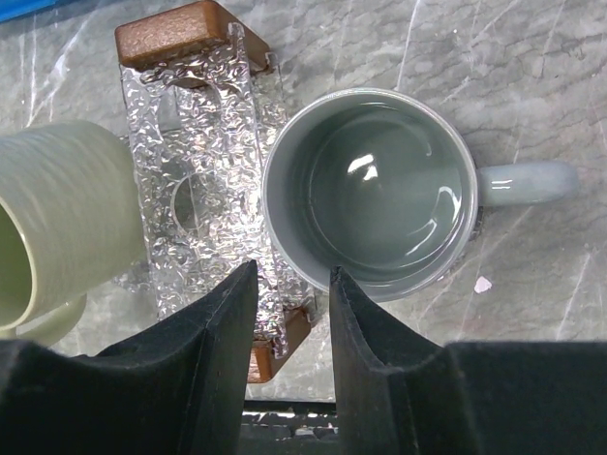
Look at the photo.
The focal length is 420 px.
Quick one: lateral offset from the jaws to the pale green mug at pixel (27,236), in cm? Format: JSON Count right as positive.
Answer:
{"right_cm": -11.6}
The brown block at pixel (184,31) on the left side of the tool? Format: JSON
Answer:
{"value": true}
Operator check: the round grey mug at pixel (378,188) left or right of TCP? Format: JSON
Answer:
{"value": "right"}
Robot, how far forward along the gripper's pointing direction is the round grey mug at pixel (378,188) from your fingertips, in cm? Format: JSON
Answer:
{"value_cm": 10.0}
what depth is the brown block at pixel (184,31) at
Answer in cm. Format: JSON
Answer:
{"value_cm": 20.3}
how far in front of the tool tip is the pale green mug at pixel (27,236), along the approach
Answer in cm. Format: JSON
Answer:
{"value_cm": 2.9}
